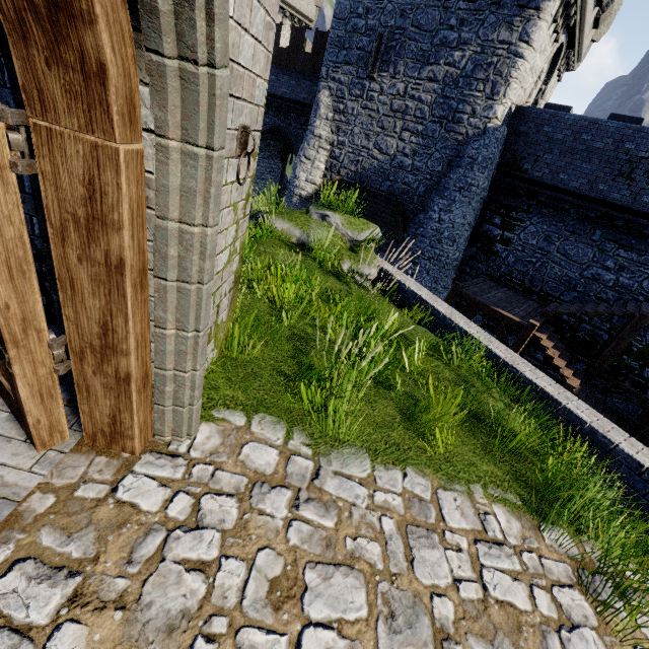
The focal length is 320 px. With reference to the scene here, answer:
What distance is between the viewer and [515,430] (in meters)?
3.88

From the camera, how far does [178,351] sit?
7.30 feet

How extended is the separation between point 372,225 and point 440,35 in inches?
477

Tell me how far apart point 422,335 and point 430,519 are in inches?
132

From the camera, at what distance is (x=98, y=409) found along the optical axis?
7.53ft

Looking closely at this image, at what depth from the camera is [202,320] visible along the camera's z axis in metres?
2.15

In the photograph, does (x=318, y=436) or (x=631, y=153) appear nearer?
(x=318, y=436)

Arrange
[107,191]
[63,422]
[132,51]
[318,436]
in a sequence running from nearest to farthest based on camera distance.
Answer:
[132,51] → [107,191] → [63,422] → [318,436]

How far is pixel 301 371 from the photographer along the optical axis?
12.1ft

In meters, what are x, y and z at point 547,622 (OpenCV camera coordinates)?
(1.58, 2.12, 2.31)

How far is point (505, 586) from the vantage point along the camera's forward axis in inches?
96.1

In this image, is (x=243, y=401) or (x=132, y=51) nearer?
(x=132, y=51)

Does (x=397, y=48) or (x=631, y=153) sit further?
(x=397, y=48)

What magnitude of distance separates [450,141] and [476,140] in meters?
1.11

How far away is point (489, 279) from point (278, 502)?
15542 mm

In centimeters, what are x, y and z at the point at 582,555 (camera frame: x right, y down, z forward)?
(212, 189, 266)

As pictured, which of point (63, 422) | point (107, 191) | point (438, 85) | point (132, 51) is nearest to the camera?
point (132, 51)

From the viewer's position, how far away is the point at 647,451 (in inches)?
177

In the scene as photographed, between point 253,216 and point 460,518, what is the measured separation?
7.87 m

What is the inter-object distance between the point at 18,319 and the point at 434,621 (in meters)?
3.14

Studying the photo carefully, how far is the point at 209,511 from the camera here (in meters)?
2.32

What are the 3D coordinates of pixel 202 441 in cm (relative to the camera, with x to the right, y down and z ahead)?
(-104, 100, 276)

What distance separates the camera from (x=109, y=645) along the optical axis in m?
1.67
